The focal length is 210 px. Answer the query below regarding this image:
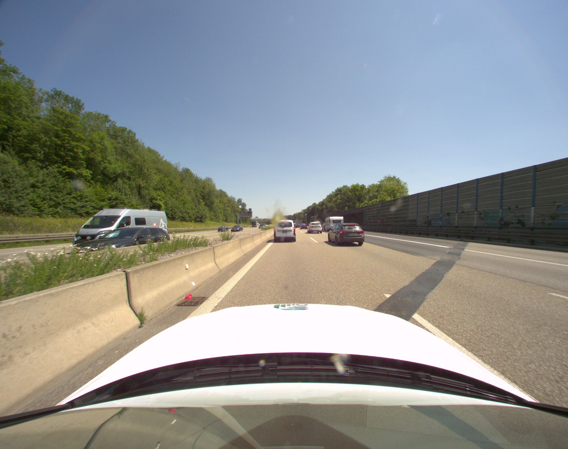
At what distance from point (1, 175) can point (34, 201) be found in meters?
3.57

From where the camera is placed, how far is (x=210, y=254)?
6.40 metres

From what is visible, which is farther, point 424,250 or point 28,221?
point 28,221

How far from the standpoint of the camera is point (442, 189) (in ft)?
70.4

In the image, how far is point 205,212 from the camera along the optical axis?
71.9 metres

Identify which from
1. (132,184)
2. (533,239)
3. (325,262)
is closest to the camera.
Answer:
(325,262)

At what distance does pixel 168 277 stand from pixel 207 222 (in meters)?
74.8

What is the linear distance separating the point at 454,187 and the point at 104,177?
49.1 meters

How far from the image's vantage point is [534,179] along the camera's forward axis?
1341cm

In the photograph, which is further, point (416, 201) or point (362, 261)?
point (416, 201)

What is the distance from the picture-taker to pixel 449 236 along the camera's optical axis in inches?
745

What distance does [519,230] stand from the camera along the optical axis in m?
13.1

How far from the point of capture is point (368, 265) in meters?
7.23

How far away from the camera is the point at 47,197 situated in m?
24.8

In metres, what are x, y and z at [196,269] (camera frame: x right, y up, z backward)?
(-2.33, -1.18, -5.42)

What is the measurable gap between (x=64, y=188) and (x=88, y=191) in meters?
2.66

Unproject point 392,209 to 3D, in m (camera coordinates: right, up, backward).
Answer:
(15.67, 2.10, -31.99)

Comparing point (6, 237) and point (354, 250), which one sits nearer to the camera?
point (354, 250)

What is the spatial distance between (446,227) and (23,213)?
43154mm

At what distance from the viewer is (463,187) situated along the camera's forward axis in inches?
746

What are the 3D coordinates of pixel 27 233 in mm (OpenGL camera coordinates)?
(-22259, -855, -18168)

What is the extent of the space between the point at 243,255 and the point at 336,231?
23.1 ft

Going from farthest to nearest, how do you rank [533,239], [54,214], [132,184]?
[132,184], [54,214], [533,239]
